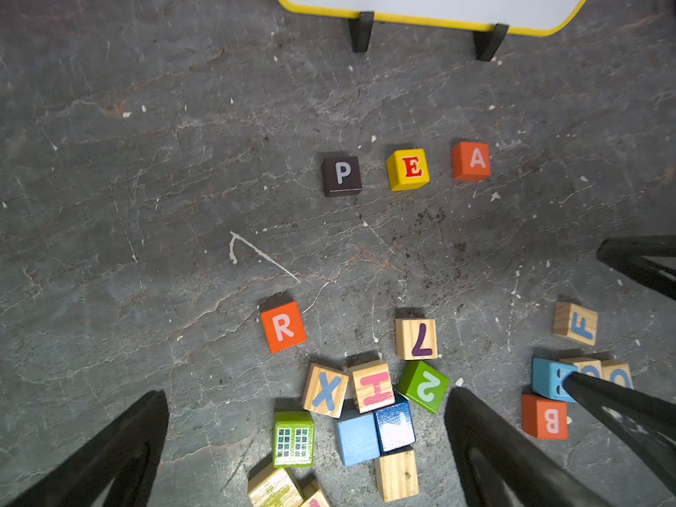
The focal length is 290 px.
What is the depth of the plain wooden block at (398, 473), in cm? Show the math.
Real size ≈ 3.2 cm
Edges: (376, 477), (416, 471)
Size in pixels = √((416 - 376)² + (477 - 471)²) = 40 px
Distance = focal length × real size / size in pixels = 290 × 3.2 / 40 = 23.2 cm
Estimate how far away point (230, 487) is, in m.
0.21
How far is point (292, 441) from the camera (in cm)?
20.6
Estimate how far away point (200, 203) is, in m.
0.24
